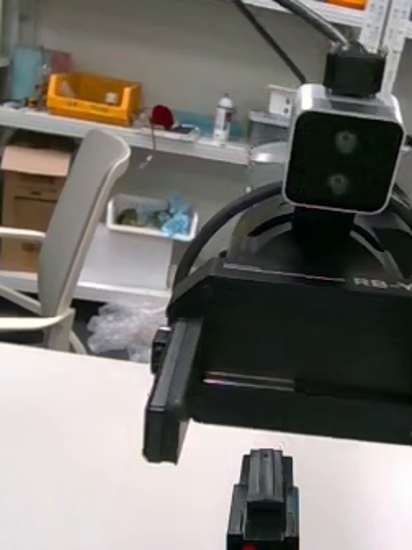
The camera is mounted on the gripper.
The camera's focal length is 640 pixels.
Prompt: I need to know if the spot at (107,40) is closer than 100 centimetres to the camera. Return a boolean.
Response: false

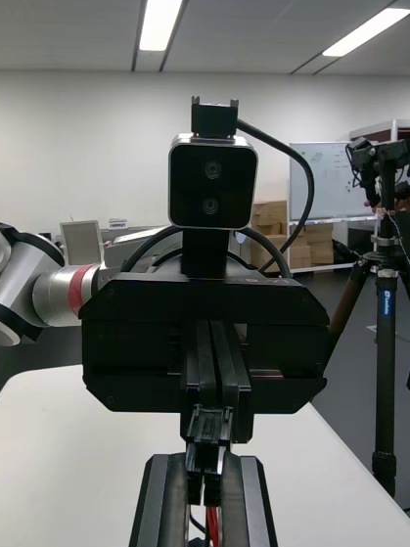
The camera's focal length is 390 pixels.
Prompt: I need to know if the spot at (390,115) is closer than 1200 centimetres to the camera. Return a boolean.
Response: true

